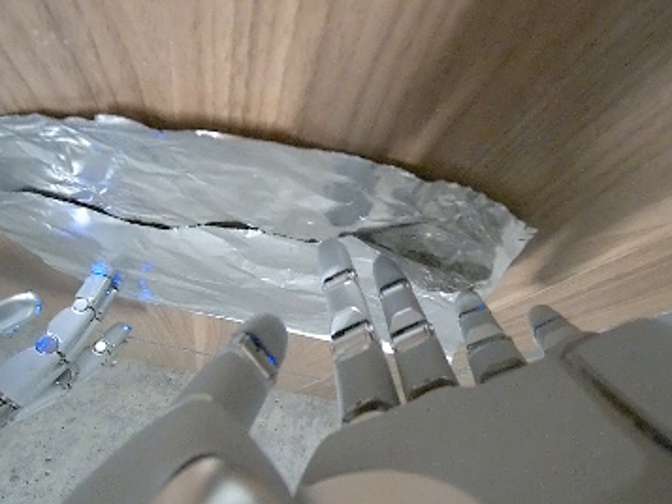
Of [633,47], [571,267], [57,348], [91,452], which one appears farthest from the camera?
[91,452]

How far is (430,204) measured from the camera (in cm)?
14.7

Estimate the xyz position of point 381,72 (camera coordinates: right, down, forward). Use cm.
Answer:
(1.3, -4.6, 12.0)

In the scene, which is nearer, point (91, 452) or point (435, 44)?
point (435, 44)

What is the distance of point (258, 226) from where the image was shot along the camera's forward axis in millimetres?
174

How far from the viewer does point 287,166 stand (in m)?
0.148

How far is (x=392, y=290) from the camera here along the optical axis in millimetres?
133

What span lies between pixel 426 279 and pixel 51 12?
138 millimetres

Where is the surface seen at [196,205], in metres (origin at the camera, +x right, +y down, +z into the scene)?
(-0.054, -0.016, 0.174)

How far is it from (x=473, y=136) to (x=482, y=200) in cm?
2.2

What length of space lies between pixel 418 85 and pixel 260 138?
0.060 metres

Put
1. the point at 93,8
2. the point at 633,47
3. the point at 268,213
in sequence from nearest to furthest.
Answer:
1. the point at 633,47
2. the point at 93,8
3. the point at 268,213

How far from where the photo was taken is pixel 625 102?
0.112m

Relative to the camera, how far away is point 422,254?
162 mm

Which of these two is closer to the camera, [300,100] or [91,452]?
[300,100]

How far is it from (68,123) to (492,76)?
14.4 cm

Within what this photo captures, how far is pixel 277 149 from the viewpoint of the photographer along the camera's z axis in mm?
144

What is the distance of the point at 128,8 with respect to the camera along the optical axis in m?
0.121

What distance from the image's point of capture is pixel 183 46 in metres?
0.128

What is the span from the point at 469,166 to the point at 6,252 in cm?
32.2

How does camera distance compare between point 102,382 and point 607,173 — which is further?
point 102,382

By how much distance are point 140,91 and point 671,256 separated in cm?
21.6

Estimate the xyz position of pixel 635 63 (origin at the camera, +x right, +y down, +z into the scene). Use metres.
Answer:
(0.076, -0.044, 0.102)
